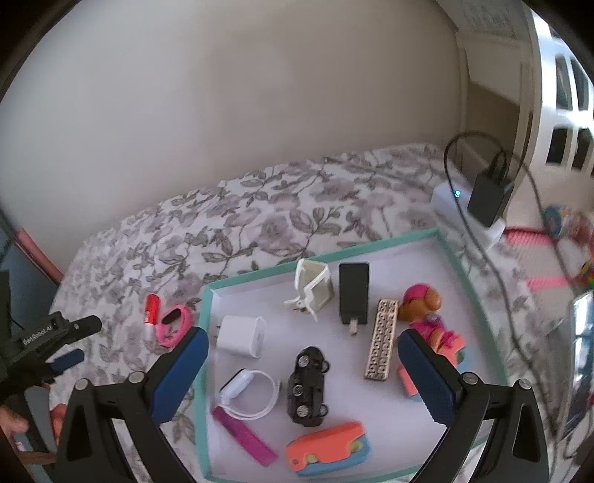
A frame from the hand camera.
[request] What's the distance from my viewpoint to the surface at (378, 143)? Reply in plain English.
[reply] From the viewpoint of this photo, the surface at (378, 143) is 44.1 centimeters away.
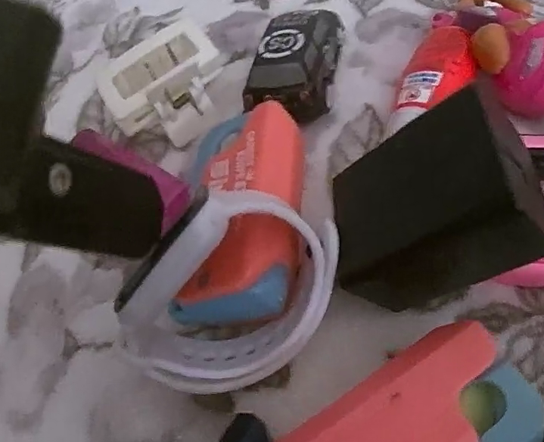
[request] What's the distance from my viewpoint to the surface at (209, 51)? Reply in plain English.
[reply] From the viewpoint of this photo, the surface at (209, 51) is 18.6 centimeters away.
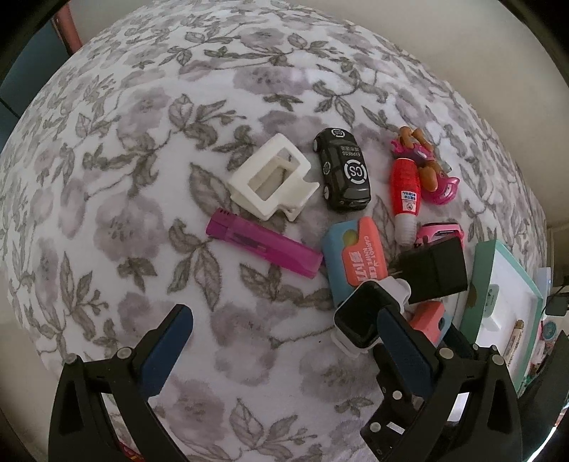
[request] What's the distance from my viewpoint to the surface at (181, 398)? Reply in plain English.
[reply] From the viewpoint of this photo, the surface at (181, 398) is 12.4 centimeters away.
